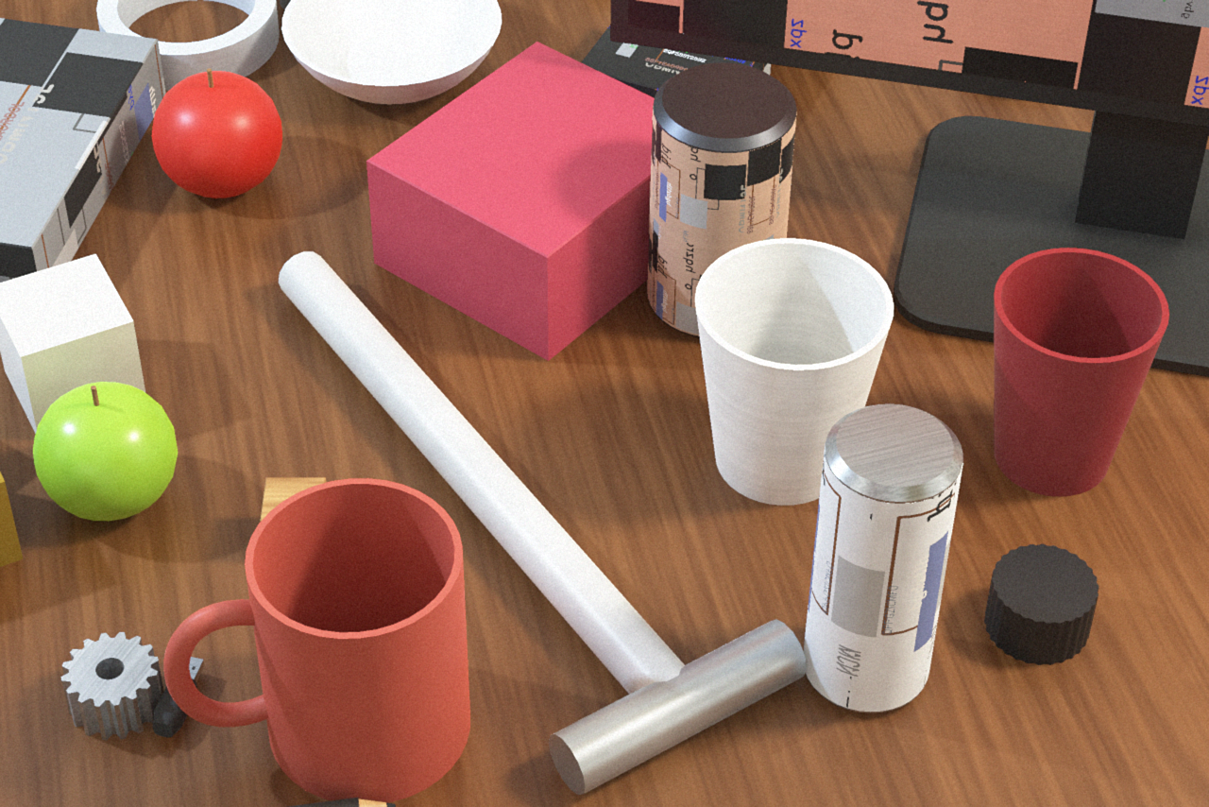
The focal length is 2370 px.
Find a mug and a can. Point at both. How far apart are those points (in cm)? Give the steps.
Mug: pixel (349, 685), depth: about 89.8 cm
Can: pixel (880, 556), depth: about 91.5 cm
Difference across the image: about 20.9 cm
Depth difference = 91.5 - 89.8 = 1.7 cm
Distance = sqrt(difference across the image^2 + depth difference^2) = sqrt(20.9^2 + 1.7^2) = 21.0 cm
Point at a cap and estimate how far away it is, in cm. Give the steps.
Pixel: (1041, 604)
Edge pixels: (1031, 662), (1052, 545)
Apparent size = sqrt((1052 - 1031)^2 + (662 - 545)^2) = 119 px
Physical size: about 5.2 cm
Distance = focal length * physical size / apparent size = 2370 * 5.2 / 119 = 103.6 cm
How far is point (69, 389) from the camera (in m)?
1.086
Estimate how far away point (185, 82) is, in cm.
120.1
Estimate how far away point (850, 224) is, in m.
1.215
